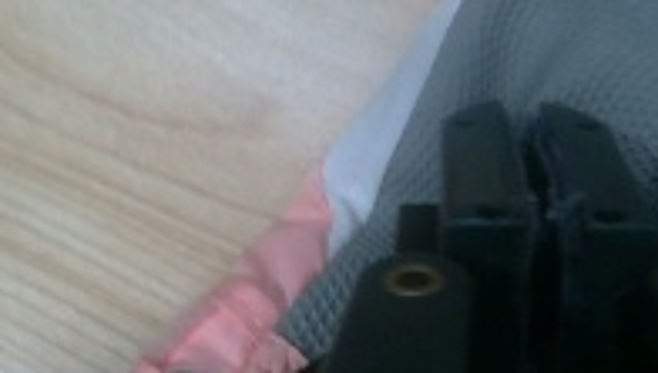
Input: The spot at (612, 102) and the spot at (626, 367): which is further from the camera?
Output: The spot at (612, 102).
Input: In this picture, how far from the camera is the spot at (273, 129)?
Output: Approx. 136 millimeters.
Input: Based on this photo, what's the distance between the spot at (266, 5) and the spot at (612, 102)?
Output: Approx. 70 millimeters.
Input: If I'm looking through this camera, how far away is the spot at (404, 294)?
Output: Approx. 69 millimeters.
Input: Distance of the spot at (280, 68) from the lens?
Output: Approx. 140 millimeters.
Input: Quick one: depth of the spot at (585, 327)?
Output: Approx. 75 millimeters.
